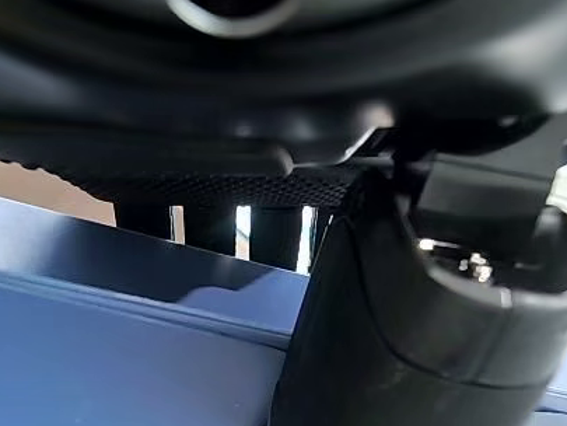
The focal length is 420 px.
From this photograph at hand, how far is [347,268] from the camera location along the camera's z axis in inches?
2.55

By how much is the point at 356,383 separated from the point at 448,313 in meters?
0.018

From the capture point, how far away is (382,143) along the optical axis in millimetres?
64

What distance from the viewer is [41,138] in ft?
0.199

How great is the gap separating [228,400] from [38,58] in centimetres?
8.1

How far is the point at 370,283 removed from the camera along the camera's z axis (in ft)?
0.199

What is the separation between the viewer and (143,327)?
87 mm

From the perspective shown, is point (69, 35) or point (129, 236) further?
point (129, 236)

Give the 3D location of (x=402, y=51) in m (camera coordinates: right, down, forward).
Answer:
(0.013, -0.017, 0.050)

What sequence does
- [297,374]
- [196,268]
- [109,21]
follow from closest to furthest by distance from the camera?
[109,21]
[297,374]
[196,268]

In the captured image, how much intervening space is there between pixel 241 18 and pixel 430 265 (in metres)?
0.037

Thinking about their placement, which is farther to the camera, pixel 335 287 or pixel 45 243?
pixel 45 243

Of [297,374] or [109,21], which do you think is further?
[297,374]

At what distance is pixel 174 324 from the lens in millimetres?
88

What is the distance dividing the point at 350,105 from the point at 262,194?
43mm

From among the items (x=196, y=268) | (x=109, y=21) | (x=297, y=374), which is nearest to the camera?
(x=109, y=21)

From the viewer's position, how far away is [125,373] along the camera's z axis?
3.59 inches

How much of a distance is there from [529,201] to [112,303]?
7.5 cm

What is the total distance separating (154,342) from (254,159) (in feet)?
0.167

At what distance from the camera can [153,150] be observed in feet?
0.204

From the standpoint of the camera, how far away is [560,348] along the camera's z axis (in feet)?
0.205

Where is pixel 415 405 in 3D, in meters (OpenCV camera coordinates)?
(0.020, 0.029, 0.062)

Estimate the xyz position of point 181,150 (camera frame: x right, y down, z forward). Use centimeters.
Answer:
(-1.5, -0.9, 6.2)
